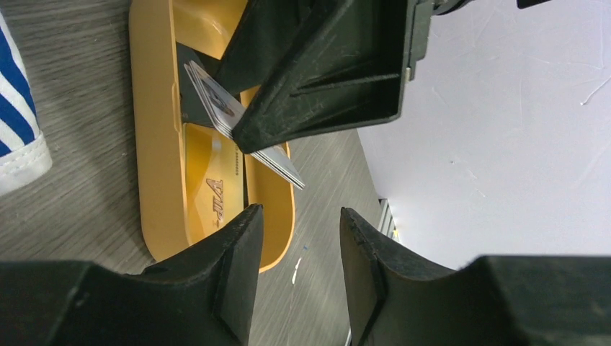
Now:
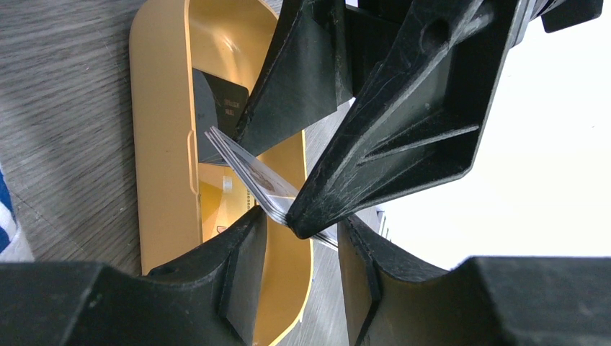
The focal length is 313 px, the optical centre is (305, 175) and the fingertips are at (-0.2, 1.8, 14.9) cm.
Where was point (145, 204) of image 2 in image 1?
[141, 148]
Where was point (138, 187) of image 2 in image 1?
[136, 136]
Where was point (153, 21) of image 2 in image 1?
[145, 2]
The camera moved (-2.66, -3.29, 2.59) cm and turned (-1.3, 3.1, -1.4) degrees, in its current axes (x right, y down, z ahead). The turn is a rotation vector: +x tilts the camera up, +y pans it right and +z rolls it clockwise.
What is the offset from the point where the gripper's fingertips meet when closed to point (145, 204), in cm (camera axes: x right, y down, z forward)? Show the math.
In image 1: (141, 148)
Lens distortion: small
Corrected for the turn = (141, 148) rotated by (1.3, -3.1, 1.4) degrees = (119, 136)
Disparity in y = 136 − 204 = -68 px
Pixels from centre = 136 − 175 = -39 px
Depth = (focal length × move down − pixels from centre × move ahead) / disparity = (313 × (-3.29) − (-39) × 2.59) / (-68) = (-1029.77 − (-101.01)) / (-68) = -928.76 / (-68) = 13.7 cm
Right of the camera = (x − centre x) × depth / focal length = (145 − 305) × 13.7 / 313 = -7.0 cm
Down from the camera = (y − centre y) × depth / focal length = (204 − 175) × 13.7 / 313 = 1.3 cm
Offset = (right, down, depth) − fingertips = (-7.0, 1.3, 13.7) − (-0.2, 1.8, 14.9) = (-6.8, -0.5, -1.2) cm
Between the fingers? no
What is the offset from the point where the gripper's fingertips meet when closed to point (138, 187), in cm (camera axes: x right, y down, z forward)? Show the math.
In image 1: (136, 136)
Lens distortion: small
Corrected for the turn = (136, 136) rotated by (1.3, -3.1, 1.4) degrees = (114, 123)
Disparity in y = 123 − 187 = -64 px
Pixels from centre = 123 − 175 = -52 px
Depth = (focal length × move down − pixels from centre × move ahead) / disparity = (313 × (-3.29) − (-52) × 2.59) / (-64) = (-1029.77 − (-134.68)) / (-64) = -895.09 / (-64) = 14.0 cm
Right of the camera = (x − centre x) × depth / focal length = (138 − 305) × 14.0 / 313 = -7.5 cm
Down from the camera = (y − centre y) × depth / focal length = (187 − 175) × 14.0 / 313 = 0.5 cm
Offset = (right, down, depth) − fingertips = (-7.5, 0.5, 14.0) − (-0.2, 1.8, 14.9) = (-7.3, -1.3, -0.9) cm
Between the fingers? no
